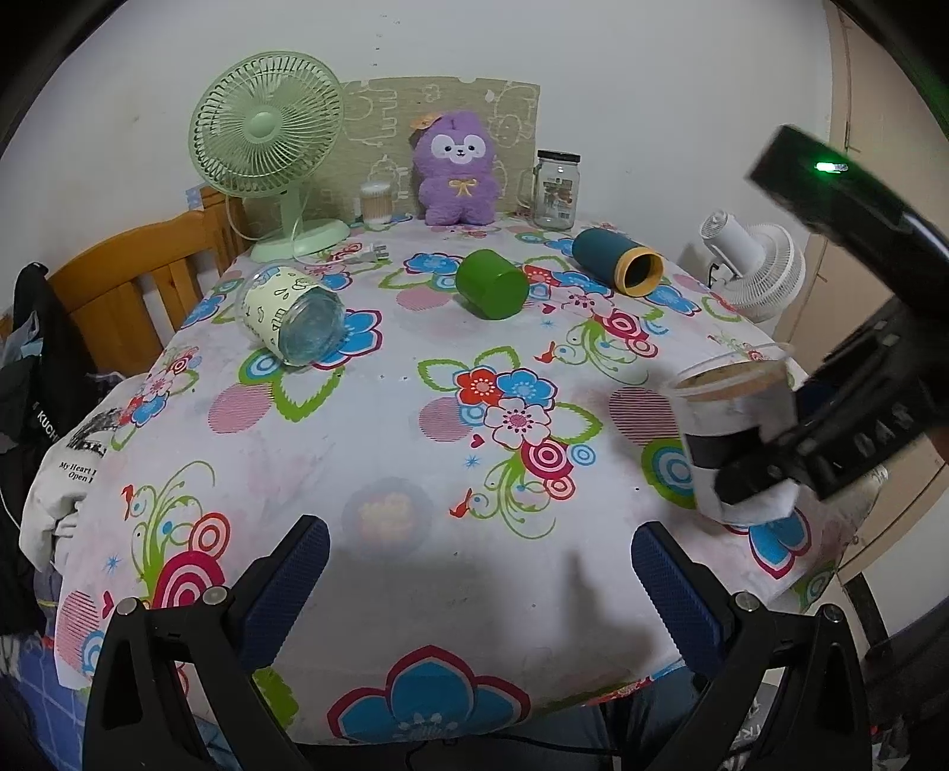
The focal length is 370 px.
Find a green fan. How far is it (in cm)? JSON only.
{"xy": [267, 143], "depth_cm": 30.1}
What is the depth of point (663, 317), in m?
0.340
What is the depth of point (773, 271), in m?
0.571
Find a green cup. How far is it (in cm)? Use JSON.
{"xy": [492, 284], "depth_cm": 28.4}
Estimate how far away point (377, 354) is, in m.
0.272
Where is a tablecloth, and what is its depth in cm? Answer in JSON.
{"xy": [385, 445], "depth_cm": 20.7}
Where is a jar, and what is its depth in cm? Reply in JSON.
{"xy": [555, 190], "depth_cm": 50.7}
